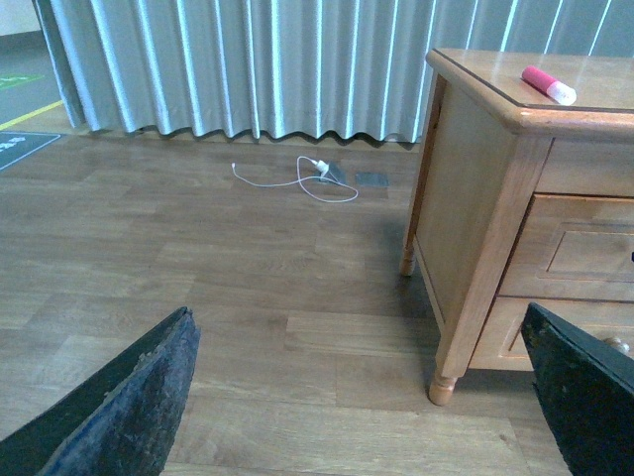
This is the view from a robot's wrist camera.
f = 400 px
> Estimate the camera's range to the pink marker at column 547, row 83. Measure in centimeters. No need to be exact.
42 cm
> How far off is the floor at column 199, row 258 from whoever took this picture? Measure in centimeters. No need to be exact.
102 cm
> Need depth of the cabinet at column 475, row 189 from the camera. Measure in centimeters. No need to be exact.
51 cm
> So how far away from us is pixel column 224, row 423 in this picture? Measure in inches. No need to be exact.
25 in
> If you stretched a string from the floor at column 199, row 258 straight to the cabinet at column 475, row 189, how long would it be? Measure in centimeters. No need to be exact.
73 cm
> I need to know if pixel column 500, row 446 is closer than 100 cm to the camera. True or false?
True
